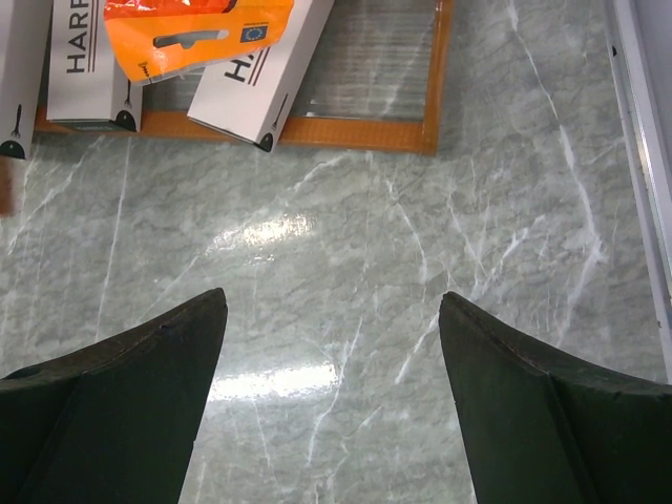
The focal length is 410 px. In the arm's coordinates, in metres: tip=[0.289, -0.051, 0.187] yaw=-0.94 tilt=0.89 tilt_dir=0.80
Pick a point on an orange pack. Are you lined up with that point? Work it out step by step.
Orange pack: pixel (162, 39)
Where the gripper would land, going straight down: (386, 273)
Offset right in the picture ≈ -0.060 m
Offset up in the picture ≈ 0.096 m
Picture right, in the arm's axes = (cos(yaw), sin(yaw)) = (cos(-0.94), sin(-0.94)) = (0.590, -0.808)
Picture up, in the arm's axes = (-sin(yaw), cos(yaw)) = (0.808, 0.590)
Move = offset right × picture right + offset up × picture up = -0.060 × (0.590, -0.808) + 0.096 × (0.808, 0.590) = (0.042, 0.105) m
Goal = tip + move = (0.289, -0.051) + (0.042, 0.105) = (0.331, 0.054) m
Length of the move = √(0.042² + 0.105²) = 0.113 m
Lined up (within 0.02 m)? 0.113 ≥ 0.02, so no
